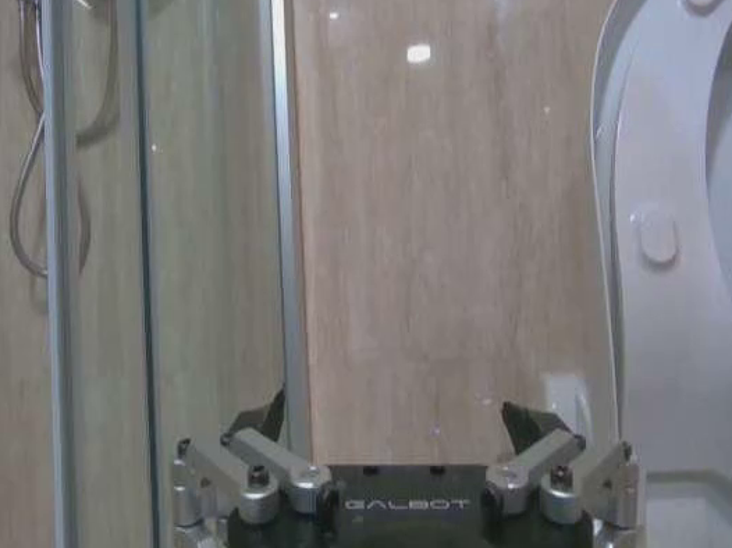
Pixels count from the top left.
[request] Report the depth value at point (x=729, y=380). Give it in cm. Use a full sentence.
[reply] The distance from the camera to point (x=729, y=380) is 36.4 cm.
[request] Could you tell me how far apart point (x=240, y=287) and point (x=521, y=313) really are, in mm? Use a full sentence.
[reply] The actual distance between point (x=240, y=287) and point (x=521, y=313) is close to 451 mm.
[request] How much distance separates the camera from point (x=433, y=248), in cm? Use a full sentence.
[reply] From where the picture was taken, point (x=433, y=248) is about 77.4 cm away.
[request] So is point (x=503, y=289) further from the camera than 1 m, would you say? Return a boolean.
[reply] false
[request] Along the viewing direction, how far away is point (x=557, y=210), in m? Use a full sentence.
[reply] In this image, the depth of point (x=557, y=210) is roughly 0.740 m.
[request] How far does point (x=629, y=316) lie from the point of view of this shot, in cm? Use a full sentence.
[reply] The estimated depth of point (x=629, y=316) from the camera is 37.7 cm.
